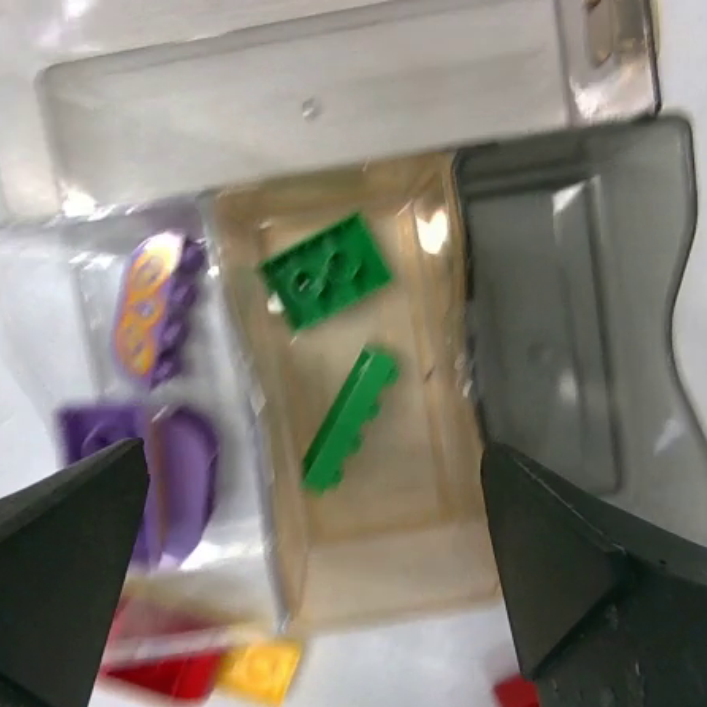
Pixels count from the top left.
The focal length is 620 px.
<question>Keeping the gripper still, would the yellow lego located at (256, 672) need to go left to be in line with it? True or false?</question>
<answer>false</answer>
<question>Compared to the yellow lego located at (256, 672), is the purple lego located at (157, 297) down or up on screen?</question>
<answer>up</answer>
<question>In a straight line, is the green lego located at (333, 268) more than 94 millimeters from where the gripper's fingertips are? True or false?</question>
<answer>true</answer>
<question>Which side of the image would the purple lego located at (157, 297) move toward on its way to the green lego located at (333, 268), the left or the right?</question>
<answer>right</answer>
